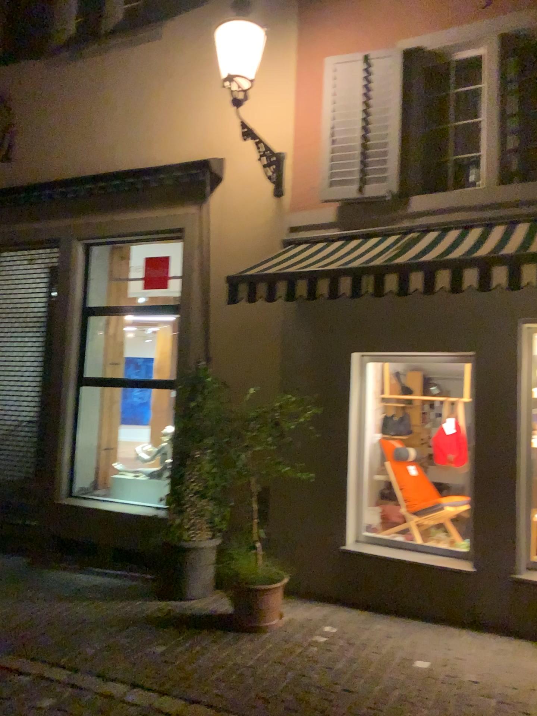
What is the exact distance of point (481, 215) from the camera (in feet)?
16.0

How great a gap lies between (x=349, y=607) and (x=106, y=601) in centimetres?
203

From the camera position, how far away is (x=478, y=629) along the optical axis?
4.61 metres

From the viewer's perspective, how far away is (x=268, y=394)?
472 centimetres

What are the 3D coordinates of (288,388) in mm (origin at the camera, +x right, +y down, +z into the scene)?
(163, 304, 4688)

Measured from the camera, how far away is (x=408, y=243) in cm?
450

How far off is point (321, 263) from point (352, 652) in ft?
9.02

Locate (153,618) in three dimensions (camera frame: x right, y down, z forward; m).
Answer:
(-0.89, 2.09, 4.64)

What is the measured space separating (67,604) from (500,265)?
4.24 meters

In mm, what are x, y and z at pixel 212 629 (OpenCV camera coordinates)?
(-414, 2105, 4484)

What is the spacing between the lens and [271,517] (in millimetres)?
4984

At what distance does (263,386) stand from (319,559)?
1.56 metres

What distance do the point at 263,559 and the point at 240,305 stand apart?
6.86ft

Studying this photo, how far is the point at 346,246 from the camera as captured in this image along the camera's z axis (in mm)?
4711

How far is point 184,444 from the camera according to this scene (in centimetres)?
478

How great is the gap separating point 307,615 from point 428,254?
9.78 feet

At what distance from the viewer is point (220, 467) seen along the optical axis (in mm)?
4504

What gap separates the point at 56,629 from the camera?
14.6 feet
